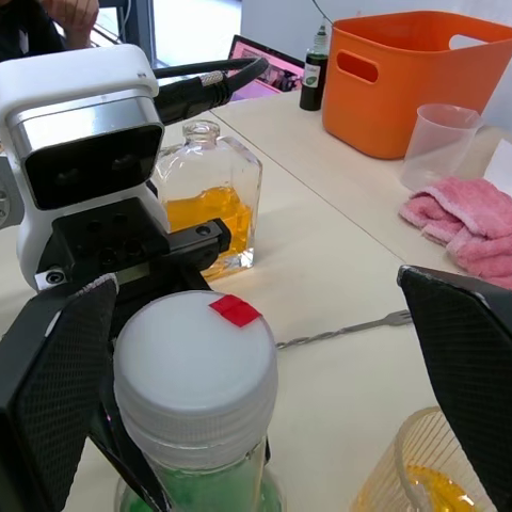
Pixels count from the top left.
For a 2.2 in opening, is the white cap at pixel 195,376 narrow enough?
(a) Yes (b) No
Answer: a
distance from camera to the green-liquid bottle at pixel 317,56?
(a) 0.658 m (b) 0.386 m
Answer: a
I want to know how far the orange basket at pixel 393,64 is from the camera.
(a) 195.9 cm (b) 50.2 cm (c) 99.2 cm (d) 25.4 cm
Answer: b
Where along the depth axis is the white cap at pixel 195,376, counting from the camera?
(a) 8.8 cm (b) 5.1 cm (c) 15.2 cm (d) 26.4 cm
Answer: a
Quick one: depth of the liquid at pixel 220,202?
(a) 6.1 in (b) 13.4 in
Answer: b
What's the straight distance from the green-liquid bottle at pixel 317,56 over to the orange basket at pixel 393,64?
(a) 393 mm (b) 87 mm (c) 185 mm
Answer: c
